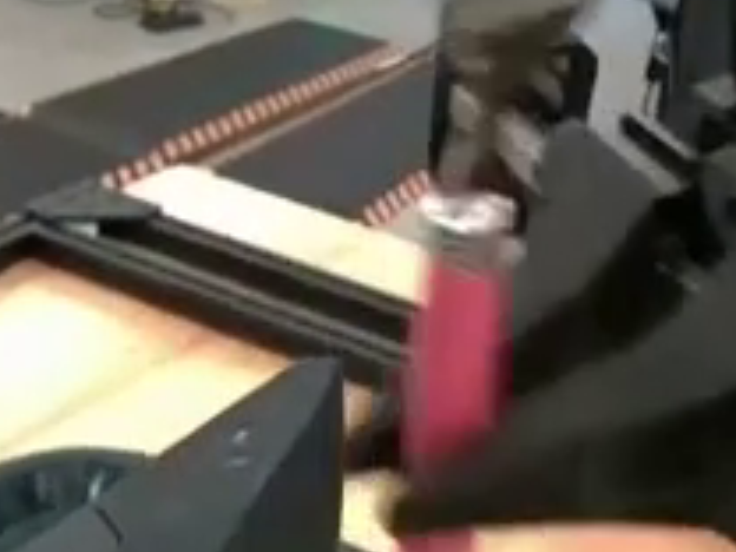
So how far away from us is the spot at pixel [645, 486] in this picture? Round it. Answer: 0.20 m.
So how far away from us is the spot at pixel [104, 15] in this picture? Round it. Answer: 3.95 m.
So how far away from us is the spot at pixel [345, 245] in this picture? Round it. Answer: 0.77 m.
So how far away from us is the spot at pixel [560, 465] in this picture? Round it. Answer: 0.19 m.
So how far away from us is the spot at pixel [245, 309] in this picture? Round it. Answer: 0.67 m.
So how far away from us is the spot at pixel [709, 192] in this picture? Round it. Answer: 0.22 m.
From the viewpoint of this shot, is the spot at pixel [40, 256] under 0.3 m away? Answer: No.
